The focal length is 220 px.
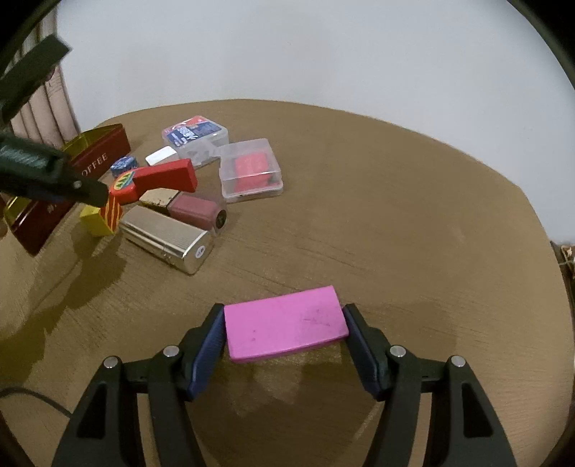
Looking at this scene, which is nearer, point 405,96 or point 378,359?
point 378,359

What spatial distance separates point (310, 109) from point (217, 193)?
264mm

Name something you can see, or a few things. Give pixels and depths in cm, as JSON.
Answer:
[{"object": "pink block", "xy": [285, 327], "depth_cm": 9.8}]

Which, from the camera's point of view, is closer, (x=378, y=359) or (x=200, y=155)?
(x=378, y=359)

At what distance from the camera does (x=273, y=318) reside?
10.0cm

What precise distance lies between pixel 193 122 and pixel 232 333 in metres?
0.236

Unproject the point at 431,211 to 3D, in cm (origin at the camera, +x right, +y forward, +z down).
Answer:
(14.1, 18.0, -3.6)

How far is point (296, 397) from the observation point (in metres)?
0.091

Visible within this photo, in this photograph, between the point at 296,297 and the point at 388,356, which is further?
the point at 296,297

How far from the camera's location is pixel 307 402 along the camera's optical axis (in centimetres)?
8.9

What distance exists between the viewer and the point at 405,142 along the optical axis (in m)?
0.274

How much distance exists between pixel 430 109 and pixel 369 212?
1.087ft

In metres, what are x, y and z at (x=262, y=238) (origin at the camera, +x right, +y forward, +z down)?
(-0.018, 0.153, -0.006)

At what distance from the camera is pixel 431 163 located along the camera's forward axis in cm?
24.1

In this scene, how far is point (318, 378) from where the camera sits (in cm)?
9.7

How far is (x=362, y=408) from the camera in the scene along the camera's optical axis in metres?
0.086

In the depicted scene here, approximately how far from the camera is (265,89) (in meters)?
0.356

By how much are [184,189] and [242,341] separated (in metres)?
0.138
